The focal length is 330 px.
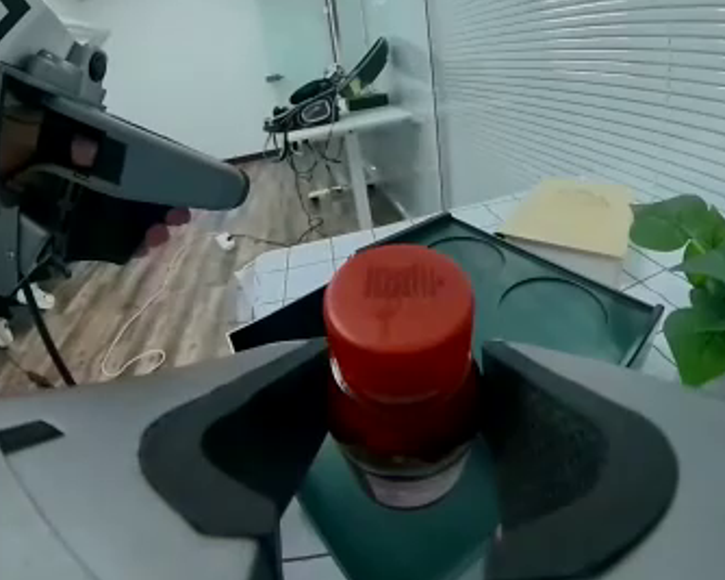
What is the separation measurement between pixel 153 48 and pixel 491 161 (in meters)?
4.381

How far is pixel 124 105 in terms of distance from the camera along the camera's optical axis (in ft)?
10.833

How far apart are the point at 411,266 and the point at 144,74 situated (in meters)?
4.827

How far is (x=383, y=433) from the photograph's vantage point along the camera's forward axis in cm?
8.6

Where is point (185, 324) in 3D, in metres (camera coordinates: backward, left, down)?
(-1.647, 0.888, 0.209)

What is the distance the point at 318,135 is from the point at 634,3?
1.326m

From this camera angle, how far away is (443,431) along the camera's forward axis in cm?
8.6

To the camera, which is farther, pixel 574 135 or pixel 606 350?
pixel 574 135

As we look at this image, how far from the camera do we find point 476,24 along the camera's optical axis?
698mm

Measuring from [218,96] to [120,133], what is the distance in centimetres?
434.7

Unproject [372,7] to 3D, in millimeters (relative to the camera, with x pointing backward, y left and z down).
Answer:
(-1476, -13, -1655)

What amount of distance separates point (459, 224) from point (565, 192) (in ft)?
0.731

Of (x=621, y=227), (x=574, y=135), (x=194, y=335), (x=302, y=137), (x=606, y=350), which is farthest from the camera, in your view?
(x=194, y=335)

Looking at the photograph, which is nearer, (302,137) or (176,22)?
(302,137)

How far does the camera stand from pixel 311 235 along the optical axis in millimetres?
2251

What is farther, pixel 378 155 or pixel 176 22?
pixel 176 22

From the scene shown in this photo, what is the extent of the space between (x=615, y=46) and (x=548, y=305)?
0.519 meters

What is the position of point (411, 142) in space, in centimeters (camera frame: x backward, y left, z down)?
(-157.7, -25.0, -76.2)

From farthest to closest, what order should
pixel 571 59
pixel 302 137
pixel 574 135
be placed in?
pixel 302 137 > pixel 574 135 > pixel 571 59

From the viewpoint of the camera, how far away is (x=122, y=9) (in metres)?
2.624

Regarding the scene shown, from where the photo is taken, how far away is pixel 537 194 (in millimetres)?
439

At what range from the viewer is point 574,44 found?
1.434ft

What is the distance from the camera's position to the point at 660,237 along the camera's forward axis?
0.585 feet
